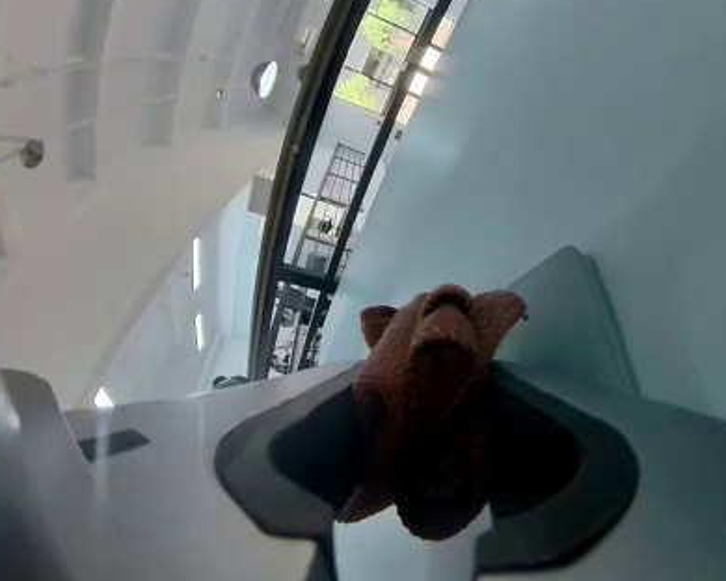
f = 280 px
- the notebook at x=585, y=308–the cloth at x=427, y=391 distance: 2.8 inches
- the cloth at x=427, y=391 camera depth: 3.3 inches
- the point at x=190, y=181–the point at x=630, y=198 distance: 176.6 inches
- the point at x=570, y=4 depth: 4.0 inches
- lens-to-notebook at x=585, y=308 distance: 3.6 inches
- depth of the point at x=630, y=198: 3.1 inches
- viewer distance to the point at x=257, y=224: 213.9 inches
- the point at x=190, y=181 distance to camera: 138.8 inches
